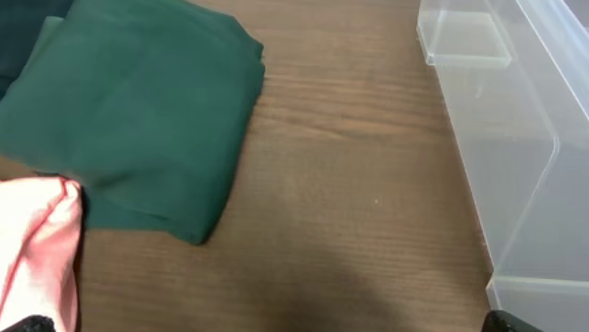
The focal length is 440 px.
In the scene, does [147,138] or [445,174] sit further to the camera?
[445,174]

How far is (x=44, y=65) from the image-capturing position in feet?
0.74

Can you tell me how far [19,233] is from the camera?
19.5 centimetres

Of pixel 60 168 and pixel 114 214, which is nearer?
pixel 60 168

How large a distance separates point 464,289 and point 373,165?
9.6 cm

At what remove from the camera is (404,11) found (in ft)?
1.45

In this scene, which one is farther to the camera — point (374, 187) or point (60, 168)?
point (374, 187)

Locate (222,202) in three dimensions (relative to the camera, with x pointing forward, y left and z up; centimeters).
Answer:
(26.1, 4.3, -2.2)

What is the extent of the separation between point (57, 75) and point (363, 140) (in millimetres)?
198

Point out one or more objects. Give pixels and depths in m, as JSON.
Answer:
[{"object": "folded green garment", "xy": [139, 106], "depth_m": 0.239}]

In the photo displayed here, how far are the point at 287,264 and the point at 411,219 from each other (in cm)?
8.2

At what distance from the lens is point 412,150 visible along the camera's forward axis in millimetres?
312

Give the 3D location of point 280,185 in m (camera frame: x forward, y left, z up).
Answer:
(0.283, 0.009, -0.013)

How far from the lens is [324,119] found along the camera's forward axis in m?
0.33

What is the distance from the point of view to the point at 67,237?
0.22 m

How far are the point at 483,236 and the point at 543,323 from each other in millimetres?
91

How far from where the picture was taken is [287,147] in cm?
30.8

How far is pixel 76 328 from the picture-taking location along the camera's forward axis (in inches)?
8.35
